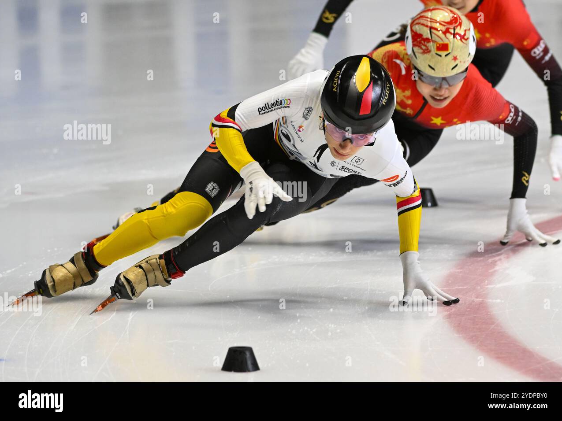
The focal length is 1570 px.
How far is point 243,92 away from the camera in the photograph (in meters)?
15.3

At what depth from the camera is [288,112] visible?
20.5 feet

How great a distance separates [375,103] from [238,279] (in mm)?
1938

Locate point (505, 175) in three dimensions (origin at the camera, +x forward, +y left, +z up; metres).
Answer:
(11.40, -1.63, 0.25)

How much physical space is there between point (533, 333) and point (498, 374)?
0.80m

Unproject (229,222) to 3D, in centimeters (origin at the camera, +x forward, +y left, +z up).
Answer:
(626, 20, -5)

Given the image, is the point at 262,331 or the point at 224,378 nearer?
the point at 224,378

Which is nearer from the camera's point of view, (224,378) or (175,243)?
(224,378)

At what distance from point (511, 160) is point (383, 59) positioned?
4.40 meters

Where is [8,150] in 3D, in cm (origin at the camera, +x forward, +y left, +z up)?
(1199, 208, 45)

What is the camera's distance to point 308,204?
22.3 feet

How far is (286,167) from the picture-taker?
6.68m

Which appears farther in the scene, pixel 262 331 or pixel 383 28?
pixel 383 28

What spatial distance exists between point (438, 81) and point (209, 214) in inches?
58.0

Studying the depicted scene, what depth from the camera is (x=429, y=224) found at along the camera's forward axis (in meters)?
9.25

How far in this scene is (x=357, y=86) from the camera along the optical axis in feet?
18.5

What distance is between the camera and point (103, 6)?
2864 centimetres

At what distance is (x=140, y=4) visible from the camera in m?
29.6

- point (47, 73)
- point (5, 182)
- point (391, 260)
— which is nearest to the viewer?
point (391, 260)

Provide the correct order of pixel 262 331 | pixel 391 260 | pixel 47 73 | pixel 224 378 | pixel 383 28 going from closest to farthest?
pixel 224 378 < pixel 262 331 < pixel 391 260 < pixel 47 73 < pixel 383 28

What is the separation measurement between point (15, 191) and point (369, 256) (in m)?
3.06

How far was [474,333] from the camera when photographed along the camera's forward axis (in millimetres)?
5960
